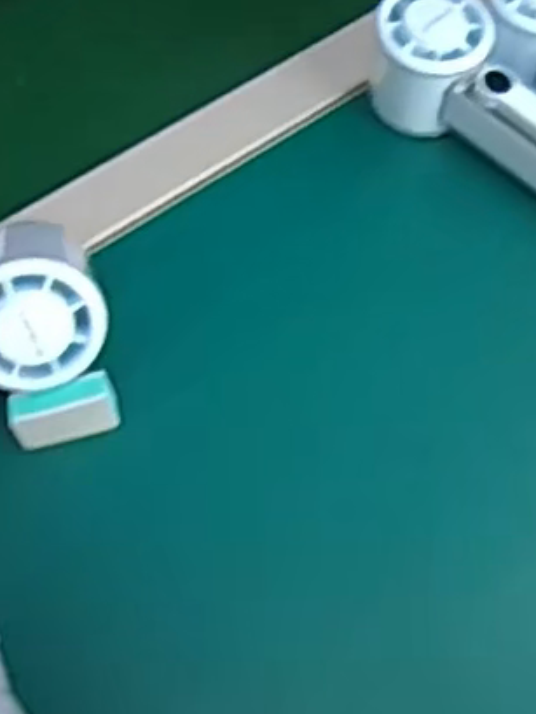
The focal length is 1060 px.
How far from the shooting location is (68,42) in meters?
0.61

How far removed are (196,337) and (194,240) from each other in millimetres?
50

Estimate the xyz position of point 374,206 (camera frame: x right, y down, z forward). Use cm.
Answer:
(5.6, -8.0, 55.4)

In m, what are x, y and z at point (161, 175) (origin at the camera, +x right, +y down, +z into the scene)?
(-0.054, -0.092, 0.536)

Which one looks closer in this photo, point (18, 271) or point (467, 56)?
point (18, 271)

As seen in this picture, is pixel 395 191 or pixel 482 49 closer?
pixel 482 49

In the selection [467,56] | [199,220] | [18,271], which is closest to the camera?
[18,271]

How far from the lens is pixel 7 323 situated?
0.43 m

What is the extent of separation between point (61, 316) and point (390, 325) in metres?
0.19

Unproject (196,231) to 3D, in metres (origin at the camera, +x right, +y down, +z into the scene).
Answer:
(-0.036, -0.064, 0.538)

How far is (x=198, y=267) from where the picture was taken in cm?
53.9

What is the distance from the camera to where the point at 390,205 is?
55.4cm

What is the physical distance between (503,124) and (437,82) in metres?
0.04

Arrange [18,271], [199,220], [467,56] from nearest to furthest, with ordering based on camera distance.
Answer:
[18,271] → [467,56] → [199,220]

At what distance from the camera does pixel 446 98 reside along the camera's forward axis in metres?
0.51

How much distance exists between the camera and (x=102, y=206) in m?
0.52

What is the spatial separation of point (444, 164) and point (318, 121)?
71 millimetres

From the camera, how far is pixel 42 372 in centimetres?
44.6

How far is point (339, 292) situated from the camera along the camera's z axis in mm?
554

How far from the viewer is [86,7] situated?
61.7cm

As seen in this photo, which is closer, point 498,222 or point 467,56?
point 467,56

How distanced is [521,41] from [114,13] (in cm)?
25.1

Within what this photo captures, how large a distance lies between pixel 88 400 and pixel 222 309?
113mm
